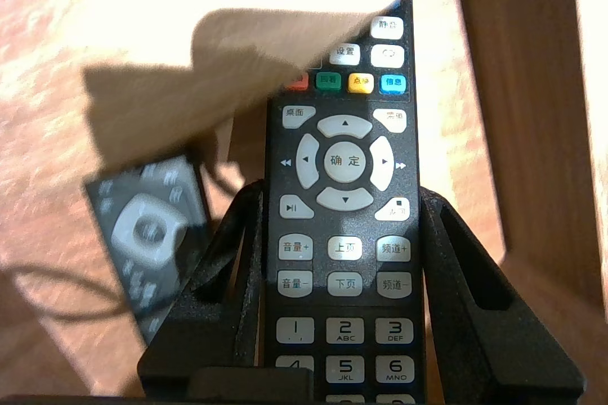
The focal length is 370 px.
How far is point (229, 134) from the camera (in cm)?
18.1
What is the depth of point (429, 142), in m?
0.180
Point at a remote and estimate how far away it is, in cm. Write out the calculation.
Position in the image: (342, 265)
Edge pixels: (264, 204), (418, 202)
Apparent span = √((418 - 264)² + (204 - 202)²) = 154 px
Actual span ≈ 4.0 cm
Distance from the camera = focal length · actual span / apparent span = 370 · 4.0 / 154 = 9.6 cm
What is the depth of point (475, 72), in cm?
16.6
